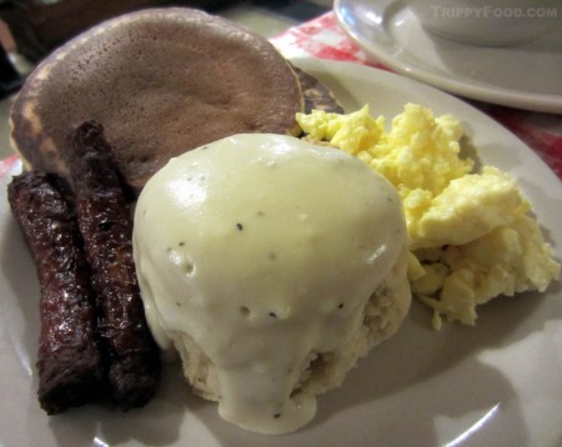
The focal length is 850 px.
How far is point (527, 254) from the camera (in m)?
0.259
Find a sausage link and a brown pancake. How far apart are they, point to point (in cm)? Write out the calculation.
Sausage link: pixel (114, 269), depth ≈ 25.6 cm
Brown pancake: pixel (154, 90), depth ≈ 31.8 cm
Gap across the image ≈ 6.4 cm
Depth gap = 31.8 - 25.6 = 6.2 cm
Straight-line distance = √(gap across the image² + depth gap²) = √(6.4² + 6.2²) = 8.9 cm
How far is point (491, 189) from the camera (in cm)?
25.9
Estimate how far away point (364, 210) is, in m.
0.238
